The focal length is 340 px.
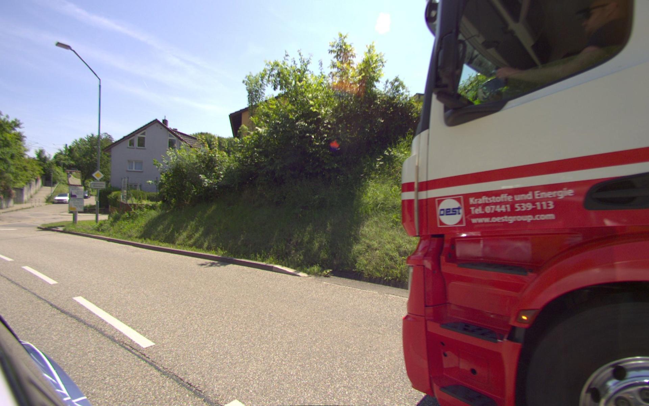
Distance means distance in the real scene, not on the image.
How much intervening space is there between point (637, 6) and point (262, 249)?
8.78 m

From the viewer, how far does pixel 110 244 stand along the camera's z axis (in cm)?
1228

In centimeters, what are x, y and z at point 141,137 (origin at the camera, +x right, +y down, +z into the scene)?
(-2297, -809, 4348)

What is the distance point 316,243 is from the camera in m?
8.54

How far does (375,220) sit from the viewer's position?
8.32 m

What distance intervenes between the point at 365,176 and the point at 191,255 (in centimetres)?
552

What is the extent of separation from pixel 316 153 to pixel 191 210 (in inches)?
242

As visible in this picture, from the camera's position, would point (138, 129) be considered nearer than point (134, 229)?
No

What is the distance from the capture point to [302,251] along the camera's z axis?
28.1 feet

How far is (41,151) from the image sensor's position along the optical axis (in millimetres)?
70939

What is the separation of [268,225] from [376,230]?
377cm

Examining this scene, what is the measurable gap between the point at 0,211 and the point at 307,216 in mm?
42592

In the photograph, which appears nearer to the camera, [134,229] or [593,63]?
[593,63]

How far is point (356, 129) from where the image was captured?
11839 mm

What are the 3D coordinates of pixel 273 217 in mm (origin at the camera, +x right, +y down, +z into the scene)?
(-1445, 478, 10646)

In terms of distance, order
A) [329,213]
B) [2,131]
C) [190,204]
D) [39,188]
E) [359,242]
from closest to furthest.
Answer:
1. [359,242]
2. [329,213]
3. [190,204]
4. [2,131]
5. [39,188]

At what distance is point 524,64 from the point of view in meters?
1.95

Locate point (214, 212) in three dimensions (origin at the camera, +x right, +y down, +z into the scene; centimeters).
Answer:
(-399, 38, 1283)

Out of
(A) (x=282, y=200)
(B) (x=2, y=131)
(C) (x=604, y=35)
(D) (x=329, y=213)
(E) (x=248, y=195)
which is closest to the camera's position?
(C) (x=604, y=35)

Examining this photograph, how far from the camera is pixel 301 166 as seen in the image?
12.1 meters

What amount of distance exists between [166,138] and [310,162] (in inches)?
1460

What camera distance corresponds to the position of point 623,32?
1.44 m

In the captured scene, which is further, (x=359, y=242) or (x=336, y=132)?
(x=336, y=132)
